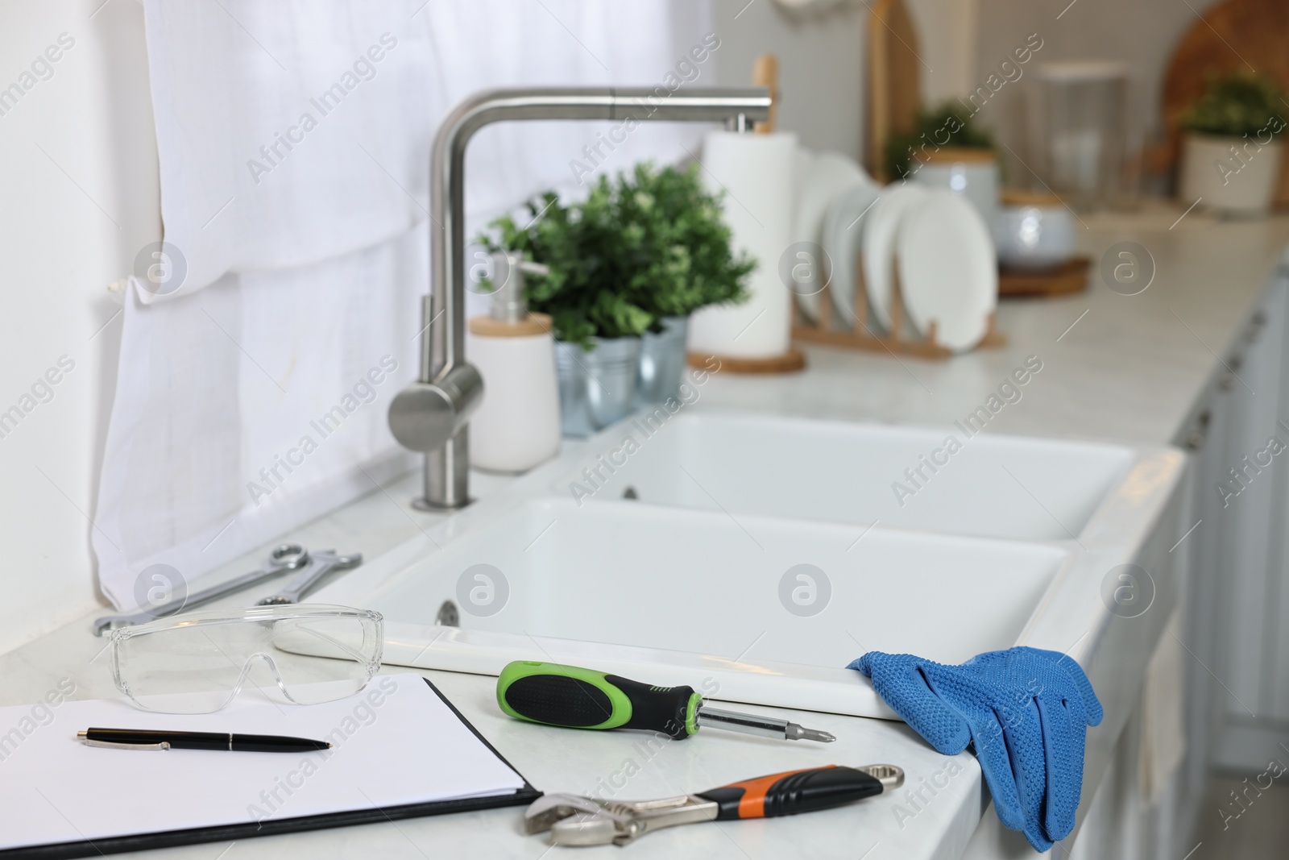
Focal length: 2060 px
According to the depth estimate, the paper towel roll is 2.05 m from the camera.
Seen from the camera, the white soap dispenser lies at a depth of 1.62 m.
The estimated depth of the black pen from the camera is 1.13 m.
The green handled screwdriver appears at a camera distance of 1.17 m.
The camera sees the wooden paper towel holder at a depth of 2.12 m.
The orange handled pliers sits 1.09 m from the camera.
